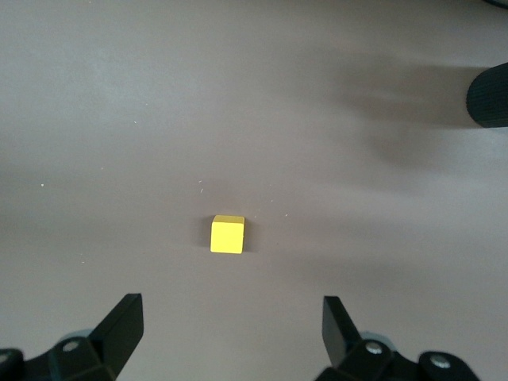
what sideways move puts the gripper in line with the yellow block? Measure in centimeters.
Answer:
Left by 3.2 cm
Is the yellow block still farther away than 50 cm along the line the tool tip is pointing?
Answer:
Nope
